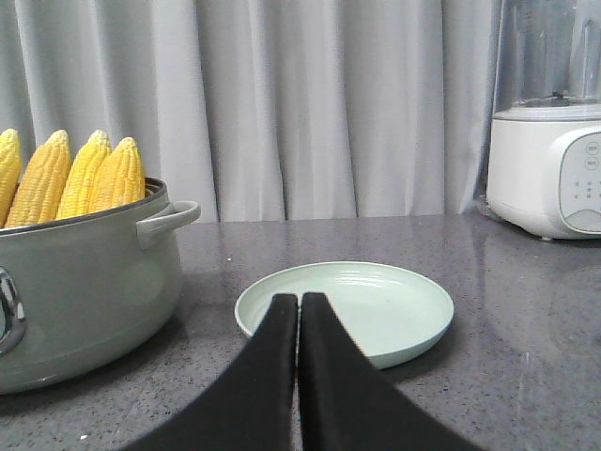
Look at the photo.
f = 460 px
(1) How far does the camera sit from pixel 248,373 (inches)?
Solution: The camera is 3.2 inches from pixel 248,373.
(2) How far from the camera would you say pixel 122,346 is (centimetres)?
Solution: Roughly 37.4 centimetres from the viewpoint.
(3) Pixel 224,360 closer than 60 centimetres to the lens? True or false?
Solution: true
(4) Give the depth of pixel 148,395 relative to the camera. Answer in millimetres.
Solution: That's 354 millimetres.
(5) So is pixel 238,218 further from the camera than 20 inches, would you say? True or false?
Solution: true
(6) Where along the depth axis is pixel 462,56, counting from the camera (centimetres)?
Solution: Depth: 76.6 centimetres.
